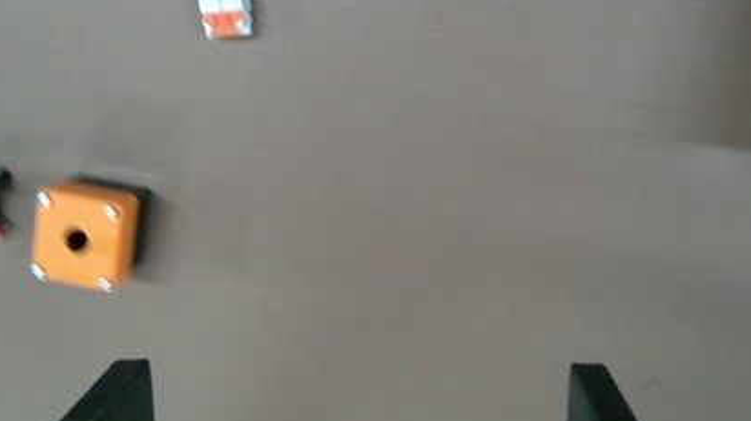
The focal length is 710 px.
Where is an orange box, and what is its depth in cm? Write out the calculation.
Position in the image: (90, 219)
Endpoints: (35, 223), (141, 243)
Apparent size = sqrt((141 - 35)^2 + (243 - 223)^2) = 108 px
True size: about 8.7 cm
Depth = focal length * true size / apparent size = 710 * 8.7 / 108 = 57.2 cm
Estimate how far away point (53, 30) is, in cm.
62.4
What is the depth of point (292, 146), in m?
0.631
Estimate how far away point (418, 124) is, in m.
0.623
